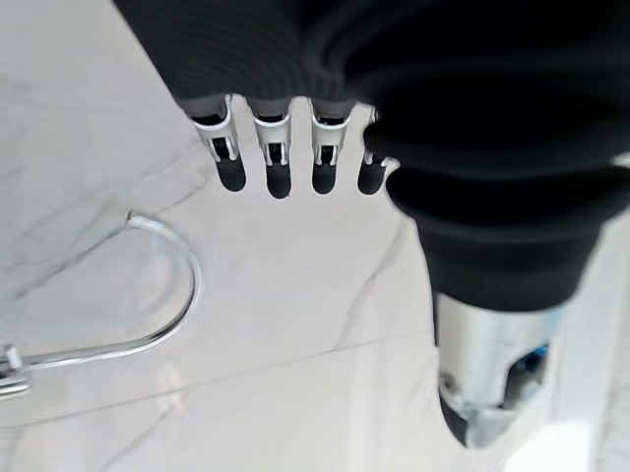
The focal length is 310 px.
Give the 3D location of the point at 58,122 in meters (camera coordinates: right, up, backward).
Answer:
(-0.379, 0.191, -0.440)

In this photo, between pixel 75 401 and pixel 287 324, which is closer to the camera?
pixel 75 401

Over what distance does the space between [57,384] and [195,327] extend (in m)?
0.214

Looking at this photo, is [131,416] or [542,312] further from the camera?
[131,416]

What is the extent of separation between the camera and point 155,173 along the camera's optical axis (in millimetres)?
516

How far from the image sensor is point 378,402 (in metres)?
0.902

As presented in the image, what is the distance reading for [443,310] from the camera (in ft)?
0.248

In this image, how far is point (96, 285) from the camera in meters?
0.492

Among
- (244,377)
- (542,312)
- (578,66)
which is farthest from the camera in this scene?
(244,377)

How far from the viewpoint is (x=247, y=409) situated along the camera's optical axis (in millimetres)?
664

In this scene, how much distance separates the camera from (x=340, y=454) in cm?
84.2

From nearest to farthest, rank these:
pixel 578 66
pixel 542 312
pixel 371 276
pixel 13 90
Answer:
pixel 578 66
pixel 542 312
pixel 13 90
pixel 371 276

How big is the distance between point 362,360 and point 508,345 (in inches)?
32.22

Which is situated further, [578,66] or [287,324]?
[287,324]

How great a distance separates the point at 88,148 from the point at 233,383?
49.7 centimetres

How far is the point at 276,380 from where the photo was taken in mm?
693

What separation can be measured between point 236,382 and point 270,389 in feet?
0.283

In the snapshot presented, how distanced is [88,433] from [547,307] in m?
0.689

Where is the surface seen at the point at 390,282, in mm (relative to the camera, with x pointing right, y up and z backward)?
(197, -81, -860)

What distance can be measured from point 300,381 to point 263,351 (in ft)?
0.446

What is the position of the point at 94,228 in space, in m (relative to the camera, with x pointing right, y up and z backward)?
(-0.354, 0.040, -0.481)

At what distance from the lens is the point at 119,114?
0.480 m

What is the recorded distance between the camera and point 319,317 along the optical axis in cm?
73.7
